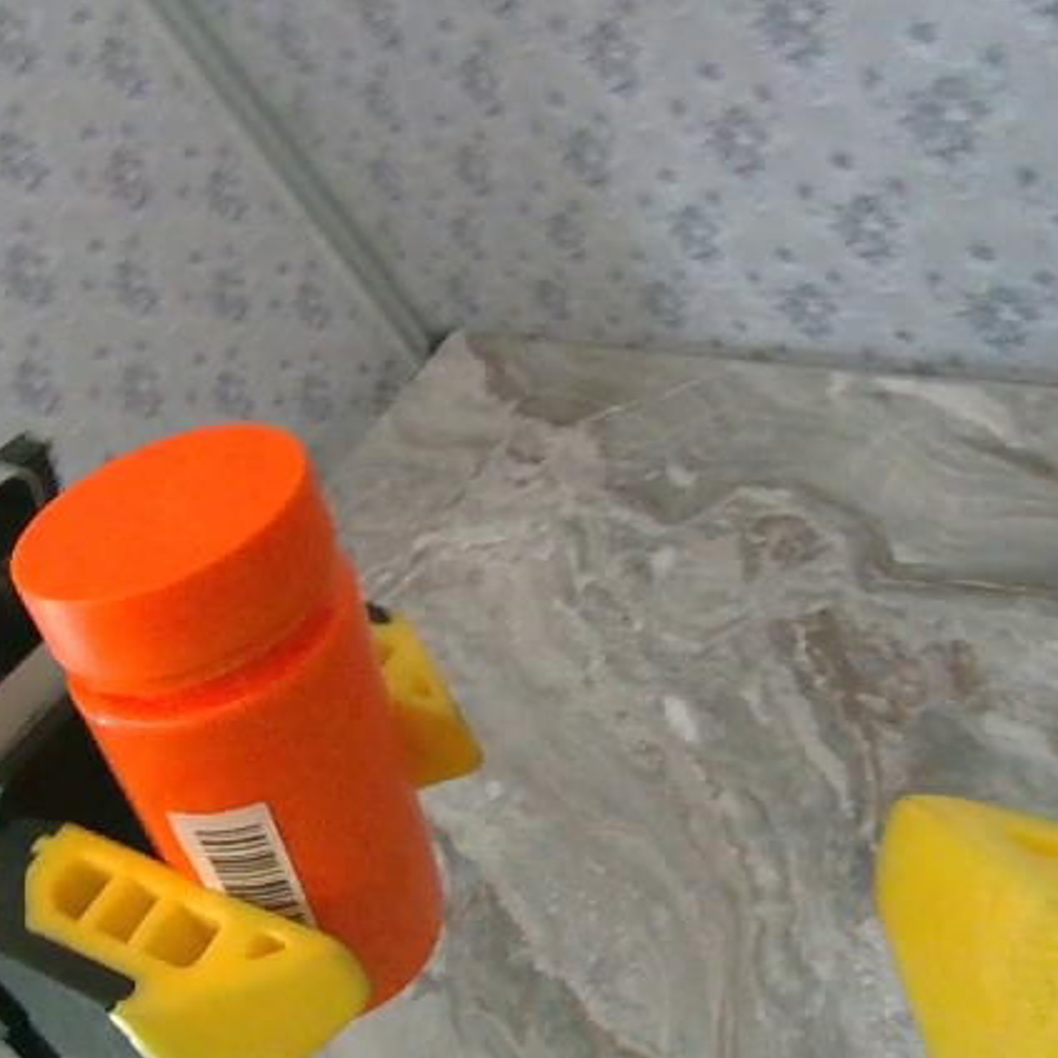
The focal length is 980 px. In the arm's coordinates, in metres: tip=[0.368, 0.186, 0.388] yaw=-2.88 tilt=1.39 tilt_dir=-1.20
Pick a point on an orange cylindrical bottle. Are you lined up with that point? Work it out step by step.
Orange cylindrical bottle: pixel (186, 581)
Going straight down, the gripper lands: below the image
Offset right in the image: about -0.032 m
Offset up in the image: about 0.049 m
Image right, in the arm's axes = (cos(yaw), sin(yaw)) = (cos(-2.88), sin(-2.88)) = (-0.966, -0.259)
Image up, in the arm's axes = (-sin(yaw), cos(yaw)) = (0.259, -0.966)
Move = offset right * image right + offset up * image up = -0.032 * (-0.966, -0.259) + 0.049 * (0.259, -0.966) = (0.044, -0.039) m
New position = tip + move = (0.368, 0.186) + (0.044, -0.039) = (0.412, 0.147) m
Distance to move = sqrt(0.044^2 + (-0.039)^2) = 0.059 m
Lined up (within 0.02 m)? 0.059 >= 0.02, so no
